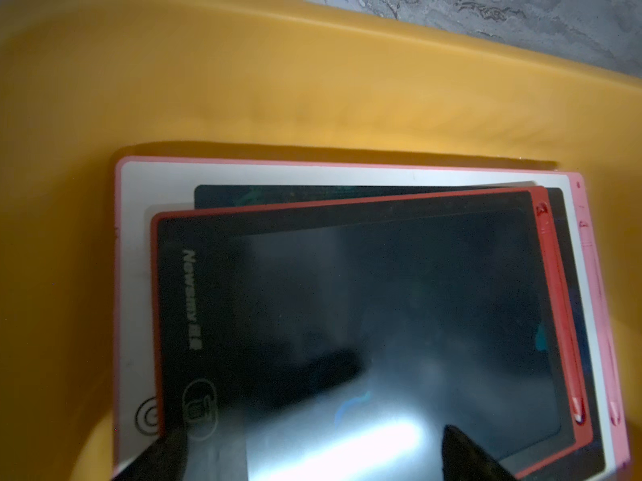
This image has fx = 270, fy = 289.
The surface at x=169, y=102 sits 9.9 cm from the camera.
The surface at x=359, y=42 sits 9.0 cm from the camera.
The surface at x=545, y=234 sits 16.8 cm from the camera.
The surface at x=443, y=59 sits 10.2 cm from the camera.
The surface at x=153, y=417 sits 9.8 cm from the camera.
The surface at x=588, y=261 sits 18.2 cm from the camera.
